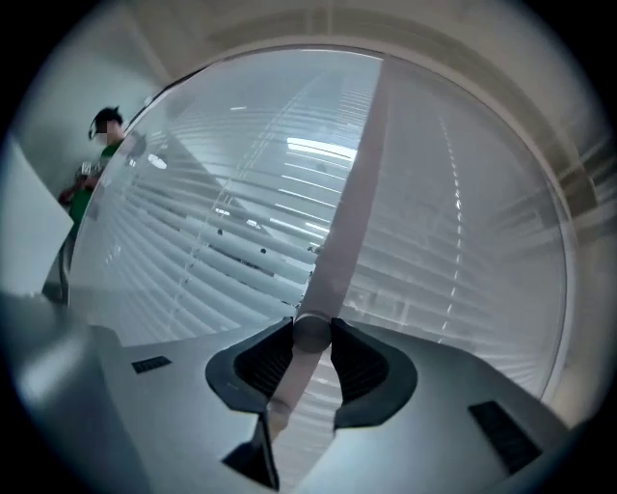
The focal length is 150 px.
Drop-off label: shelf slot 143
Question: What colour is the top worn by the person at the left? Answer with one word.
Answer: Green

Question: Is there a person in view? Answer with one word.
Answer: Yes

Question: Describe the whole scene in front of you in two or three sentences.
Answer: Through a fisheye view, your gripper's dark fingers are at the bottom, in front of a large, pale, rounded surface with slat-like horizontal stripes. A greyish-pink strip runs diagonally upward across it from between the fingers. Someone is standing at the left edge near a pale wall.

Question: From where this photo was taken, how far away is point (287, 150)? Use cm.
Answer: About 18.4 centimeters.

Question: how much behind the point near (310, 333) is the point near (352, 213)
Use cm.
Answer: Roughly 2.5 centimeters farther from the camera.

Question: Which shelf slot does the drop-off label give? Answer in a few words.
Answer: Shelf slot 143

